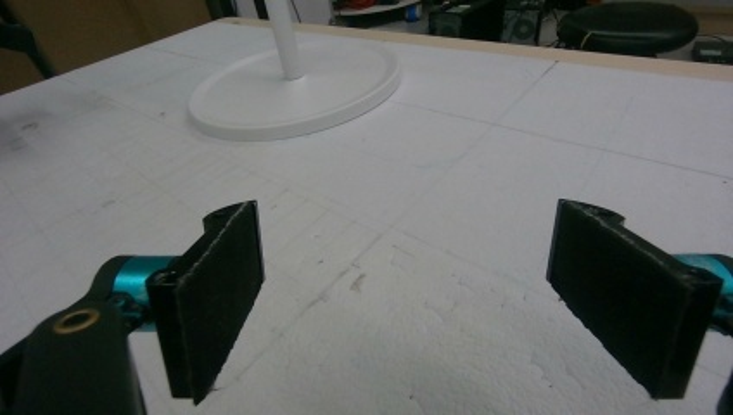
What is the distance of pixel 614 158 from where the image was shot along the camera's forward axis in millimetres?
222

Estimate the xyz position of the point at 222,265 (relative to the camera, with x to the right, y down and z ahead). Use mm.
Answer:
(-30, 12, 79)

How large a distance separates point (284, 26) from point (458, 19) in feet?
4.628

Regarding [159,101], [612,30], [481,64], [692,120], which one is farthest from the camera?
[612,30]

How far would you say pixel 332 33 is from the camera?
0.517m

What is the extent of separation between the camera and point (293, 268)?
19.1 cm

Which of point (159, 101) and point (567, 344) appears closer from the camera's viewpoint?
point (567, 344)

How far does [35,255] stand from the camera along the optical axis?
23.0 centimetres

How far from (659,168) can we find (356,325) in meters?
0.190

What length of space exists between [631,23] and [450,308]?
111.1 centimetres

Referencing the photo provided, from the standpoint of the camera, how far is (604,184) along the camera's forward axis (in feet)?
0.676

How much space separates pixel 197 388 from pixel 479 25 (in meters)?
1.812

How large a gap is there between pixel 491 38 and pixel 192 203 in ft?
5.765

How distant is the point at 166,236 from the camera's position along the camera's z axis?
225 mm

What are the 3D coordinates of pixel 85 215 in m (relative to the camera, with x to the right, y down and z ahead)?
(-0.192, 0.006, 0.255)

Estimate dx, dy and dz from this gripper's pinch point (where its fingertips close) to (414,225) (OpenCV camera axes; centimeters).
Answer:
(1.7, 0.3, 9.0)

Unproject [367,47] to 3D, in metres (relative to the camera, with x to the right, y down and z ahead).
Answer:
(0.002, -0.175, 0.411)

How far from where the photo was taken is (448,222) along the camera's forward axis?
0.659ft

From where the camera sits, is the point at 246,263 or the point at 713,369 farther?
the point at 713,369

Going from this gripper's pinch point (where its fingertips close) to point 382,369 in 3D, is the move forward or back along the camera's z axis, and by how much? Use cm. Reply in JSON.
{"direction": "forward", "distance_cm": 3.2}

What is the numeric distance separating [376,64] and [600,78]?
0.638ft

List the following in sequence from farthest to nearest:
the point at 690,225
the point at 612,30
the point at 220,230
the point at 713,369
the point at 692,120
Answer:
the point at 612,30
the point at 692,120
the point at 690,225
the point at 713,369
the point at 220,230

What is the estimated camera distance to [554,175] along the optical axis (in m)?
0.218

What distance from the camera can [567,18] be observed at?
1021 millimetres

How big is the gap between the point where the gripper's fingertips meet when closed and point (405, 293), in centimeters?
6.7

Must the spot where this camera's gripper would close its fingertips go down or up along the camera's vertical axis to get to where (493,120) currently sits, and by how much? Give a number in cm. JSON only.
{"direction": "up", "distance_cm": 7.0}

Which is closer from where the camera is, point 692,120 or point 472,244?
point 472,244
